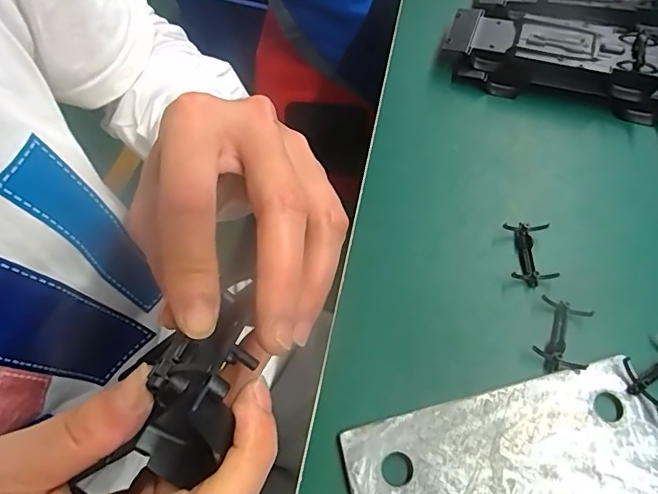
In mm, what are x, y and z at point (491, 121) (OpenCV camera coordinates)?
(156, -119, 435)

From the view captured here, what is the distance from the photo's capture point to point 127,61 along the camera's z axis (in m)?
0.31

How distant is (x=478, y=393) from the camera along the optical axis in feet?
0.99

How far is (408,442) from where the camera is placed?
288 mm

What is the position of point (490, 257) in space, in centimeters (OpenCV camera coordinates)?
(12.7, 0.8, 36.1)

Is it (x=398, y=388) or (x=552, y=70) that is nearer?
(x=398, y=388)

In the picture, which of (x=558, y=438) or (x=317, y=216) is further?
(x=558, y=438)

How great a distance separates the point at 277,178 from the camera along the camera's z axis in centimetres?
17.7

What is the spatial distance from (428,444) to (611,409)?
12.1cm

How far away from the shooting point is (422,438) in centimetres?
28.9

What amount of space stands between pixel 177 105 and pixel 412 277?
0.737 feet

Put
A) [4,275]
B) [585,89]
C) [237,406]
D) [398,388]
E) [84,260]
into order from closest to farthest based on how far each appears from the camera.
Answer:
1. [237,406]
2. [4,275]
3. [84,260]
4. [398,388]
5. [585,89]

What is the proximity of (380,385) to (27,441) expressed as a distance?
0.642 feet

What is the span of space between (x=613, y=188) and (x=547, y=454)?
23.0 cm

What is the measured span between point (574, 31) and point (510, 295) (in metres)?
0.28

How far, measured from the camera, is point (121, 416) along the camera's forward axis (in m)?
0.17

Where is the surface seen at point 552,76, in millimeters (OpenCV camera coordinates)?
(208, -157, 417)

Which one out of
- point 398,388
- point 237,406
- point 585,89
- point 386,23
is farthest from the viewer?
point 386,23

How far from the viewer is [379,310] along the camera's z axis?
0.34 metres

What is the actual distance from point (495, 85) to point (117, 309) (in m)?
0.37

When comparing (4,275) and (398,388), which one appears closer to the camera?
(4,275)

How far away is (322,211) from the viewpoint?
0.619ft

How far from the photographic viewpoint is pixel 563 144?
41.4 centimetres
